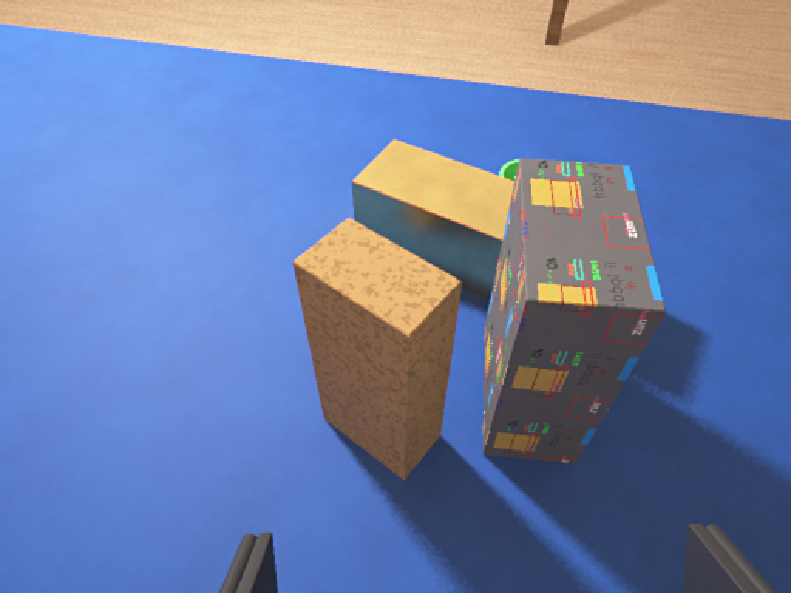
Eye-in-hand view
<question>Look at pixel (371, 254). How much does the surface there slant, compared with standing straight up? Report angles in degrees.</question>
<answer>90 degrees</answer>
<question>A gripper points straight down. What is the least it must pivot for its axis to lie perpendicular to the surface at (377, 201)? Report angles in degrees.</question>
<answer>89 degrees</answer>
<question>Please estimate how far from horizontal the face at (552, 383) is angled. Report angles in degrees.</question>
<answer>90 degrees</answer>
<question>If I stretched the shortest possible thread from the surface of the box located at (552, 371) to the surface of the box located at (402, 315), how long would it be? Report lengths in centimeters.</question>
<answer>3.4 cm</answer>
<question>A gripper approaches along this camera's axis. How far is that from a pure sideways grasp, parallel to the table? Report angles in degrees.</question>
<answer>50 degrees</answer>
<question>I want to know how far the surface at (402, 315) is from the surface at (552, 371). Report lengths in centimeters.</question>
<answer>11.2 cm</answer>
